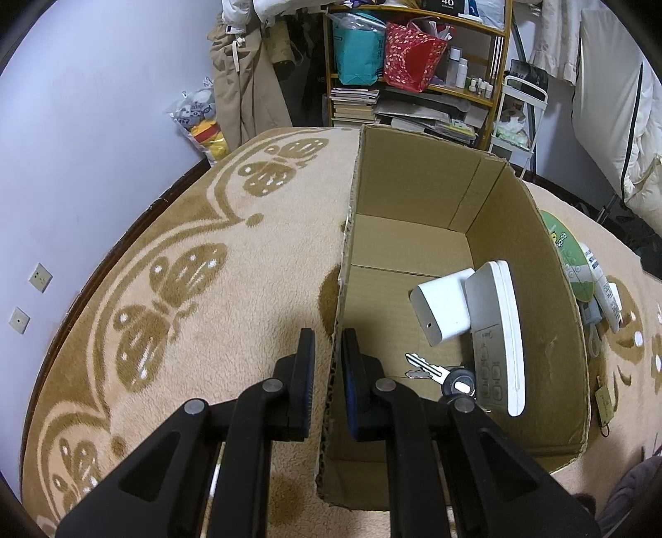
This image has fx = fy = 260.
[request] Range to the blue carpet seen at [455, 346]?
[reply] no blue carpet in view
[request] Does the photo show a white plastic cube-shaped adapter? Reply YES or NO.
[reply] YES
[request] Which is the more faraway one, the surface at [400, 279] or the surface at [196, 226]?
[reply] the surface at [196, 226]
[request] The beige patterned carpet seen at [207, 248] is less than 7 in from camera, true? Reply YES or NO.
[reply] NO
